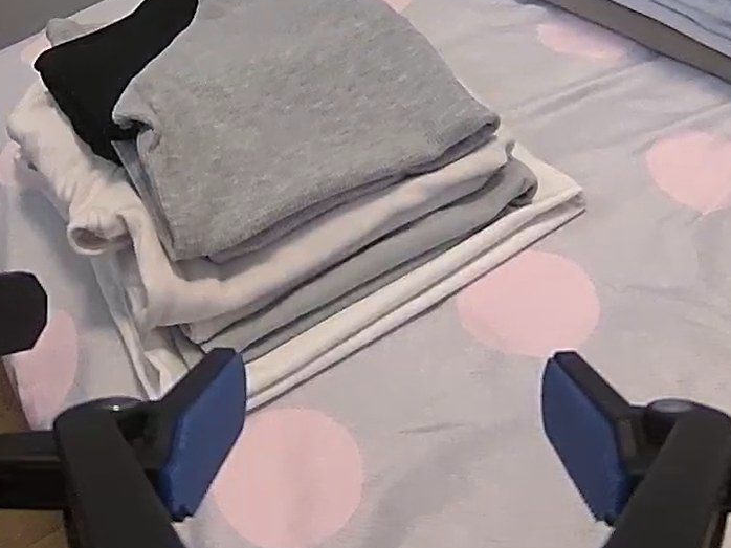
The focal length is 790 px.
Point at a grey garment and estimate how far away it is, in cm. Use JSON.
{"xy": [460, 218], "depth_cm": 38.5}
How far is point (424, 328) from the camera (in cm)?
38.2
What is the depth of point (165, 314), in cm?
32.3
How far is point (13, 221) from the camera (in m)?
0.468
